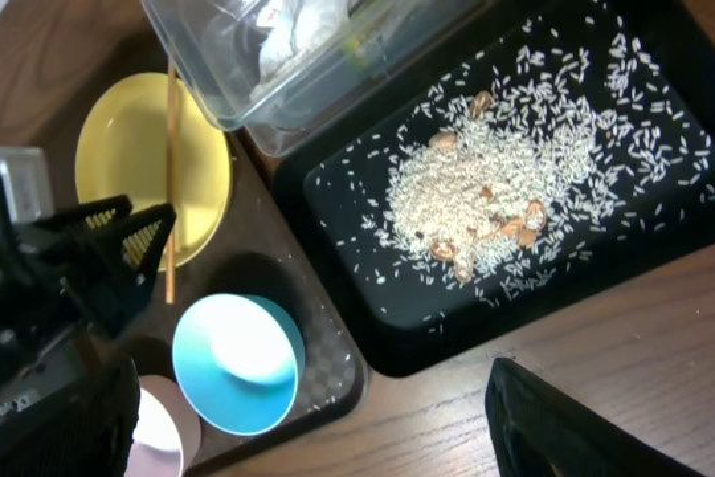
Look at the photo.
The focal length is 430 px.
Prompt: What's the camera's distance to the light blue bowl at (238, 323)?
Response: 39.8 cm.

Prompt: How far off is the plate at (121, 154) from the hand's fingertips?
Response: 40.7 cm.

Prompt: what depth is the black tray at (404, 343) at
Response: 34.7 cm.

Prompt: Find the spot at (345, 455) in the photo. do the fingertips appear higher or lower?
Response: Higher.

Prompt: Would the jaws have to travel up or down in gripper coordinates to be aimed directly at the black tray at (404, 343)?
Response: Down.

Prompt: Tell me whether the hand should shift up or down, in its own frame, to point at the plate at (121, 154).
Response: Down.

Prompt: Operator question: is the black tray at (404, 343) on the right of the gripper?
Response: Yes.

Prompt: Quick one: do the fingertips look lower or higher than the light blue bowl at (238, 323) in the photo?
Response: Lower.

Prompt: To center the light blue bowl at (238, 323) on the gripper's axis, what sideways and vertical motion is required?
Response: Left 6.5 cm / down 16.8 cm.

